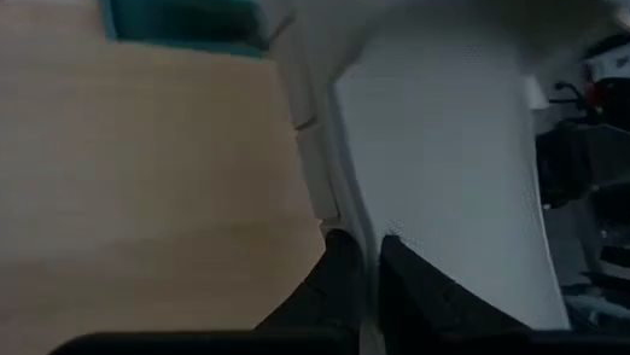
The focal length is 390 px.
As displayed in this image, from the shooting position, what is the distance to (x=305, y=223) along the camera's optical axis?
0.623 ft

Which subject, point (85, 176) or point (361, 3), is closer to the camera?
point (361, 3)

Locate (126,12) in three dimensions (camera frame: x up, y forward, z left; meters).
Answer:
(0.115, 0.278, 0.131)

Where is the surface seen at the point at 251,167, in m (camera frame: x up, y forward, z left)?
(0.005, 0.179, 0.029)

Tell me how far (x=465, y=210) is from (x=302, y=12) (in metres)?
0.086

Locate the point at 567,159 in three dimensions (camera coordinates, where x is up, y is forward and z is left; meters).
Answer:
(0.022, 0.468, -0.312)

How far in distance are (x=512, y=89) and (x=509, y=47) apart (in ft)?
0.053

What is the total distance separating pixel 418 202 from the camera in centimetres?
12.7

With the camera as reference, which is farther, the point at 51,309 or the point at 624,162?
the point at 624,162

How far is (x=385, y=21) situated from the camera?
0.123 meters

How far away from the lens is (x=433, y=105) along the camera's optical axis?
13.9 cm

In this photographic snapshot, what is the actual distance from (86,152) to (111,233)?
0.098 feet

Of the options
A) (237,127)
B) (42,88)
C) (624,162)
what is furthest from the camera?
(624,162)

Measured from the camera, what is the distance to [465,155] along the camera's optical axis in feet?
0.462

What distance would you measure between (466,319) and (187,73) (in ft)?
0.492

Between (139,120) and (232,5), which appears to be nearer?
(139,120)

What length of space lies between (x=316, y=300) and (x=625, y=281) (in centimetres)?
240.4

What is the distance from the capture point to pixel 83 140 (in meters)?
0.140

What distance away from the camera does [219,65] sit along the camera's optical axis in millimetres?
179

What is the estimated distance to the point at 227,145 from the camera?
0.568 feet

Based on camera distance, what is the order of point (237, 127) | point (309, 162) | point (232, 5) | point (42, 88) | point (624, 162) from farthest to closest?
point (624, 162)
point (232, 5)
point (237, 127)
point (42, 88)
point (309, 162)

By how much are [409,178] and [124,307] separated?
108mm

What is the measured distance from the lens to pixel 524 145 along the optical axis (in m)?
0.149
